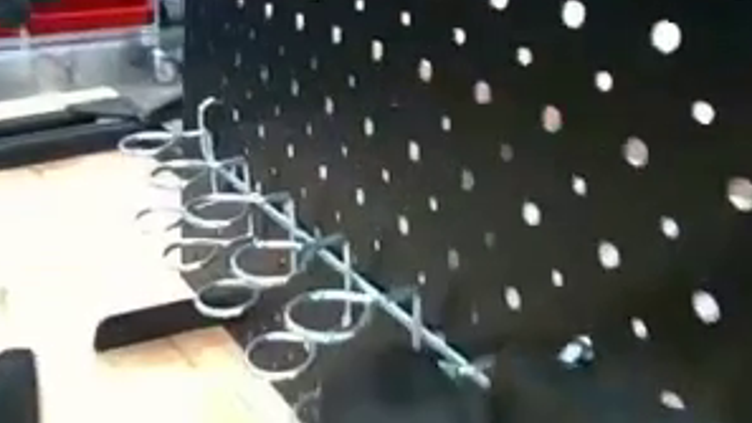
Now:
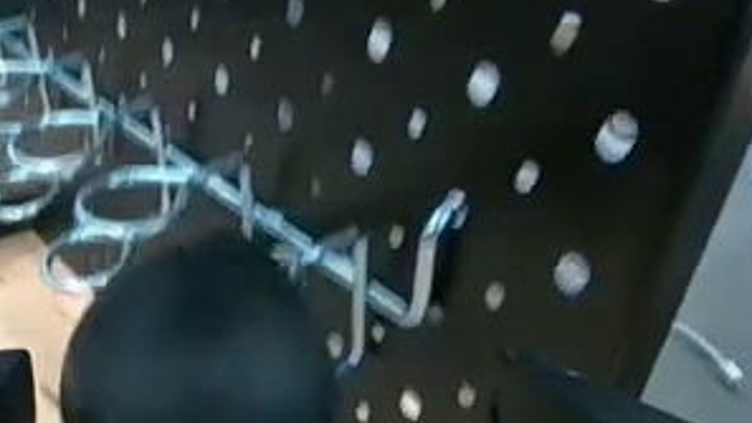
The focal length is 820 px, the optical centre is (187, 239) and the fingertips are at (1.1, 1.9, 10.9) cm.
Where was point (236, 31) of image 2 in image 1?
[418, 190]
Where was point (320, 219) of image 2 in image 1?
[474, 343]
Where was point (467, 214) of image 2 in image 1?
[594, 352]
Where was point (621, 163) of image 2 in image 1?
[715, 325]
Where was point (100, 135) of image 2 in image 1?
[300, 257]
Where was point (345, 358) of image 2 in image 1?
out of view
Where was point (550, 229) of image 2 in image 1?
[659, 370]
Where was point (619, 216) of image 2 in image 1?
[709, 367]
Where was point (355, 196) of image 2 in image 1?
[505, 328]
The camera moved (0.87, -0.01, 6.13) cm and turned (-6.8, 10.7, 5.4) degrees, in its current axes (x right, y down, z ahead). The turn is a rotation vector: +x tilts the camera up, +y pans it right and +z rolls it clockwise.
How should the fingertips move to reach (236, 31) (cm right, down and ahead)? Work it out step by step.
Match in image 1: (418, 190)
Lens distortion: small
Corrected for the turn = (418, 190) rotated by (6.8, -10.7, -5.4) degrees = (252, 80)
Disparity in y = 80 - 31 = 49 px
Pixels from centre = 80 - 239 = -159 px
Depth = (focal length × move down - pixels from centre × move ahead) / disparity = (820 × (-0.01) - (-159) × 6.13) / 49 = (-8.2 - (-974.67)) / 49 = 966.47 / 49 = 19.7 cm
Right of the camera = (x - centre x) × depth / focal length = (236 - 187) × 19.7 / 820 = 1.2 cm
Down from the camera = (y - centre y) × depth / focal length = (31 - 239) × 19.7 / 820 = -5.0 cm
From the fingertips = (right, down, depth) - fingertips = (1.2, -5.0, 19.7) - (1.1, 1.9, 10.9) = (0.1, -6.9, 8.8) cm
Is that point where the fingertips would close? no
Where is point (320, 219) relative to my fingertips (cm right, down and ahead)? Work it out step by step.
Match in image 1: (474, 343)
Lens distortion: small
Corrected for the turn = (474, 343) rotated by (6.8, -10.7, -5.4) degrees = (313, 223)
Disparity in x = 313 - 320 = -7 px, too small to triangulate
Estimated depth ≈ 19.1 cm
Right of the camera = (x - centre x) × depth / focal length = (320 - 187) × 19.1 / 820 = 3.1 cm
Down from the camera = (y - centre y) × depth / focal length = (219 - 239) × 19.1 / 820 = -0.5 cm
From the fingertips = (right, down, depth) - fingertips = (3.1, -0.5, 19.1) - (1.1, 1.9, 10.9) = (2.0, -2.4, 8.2) cm
Is that point where the fingertips would close? no
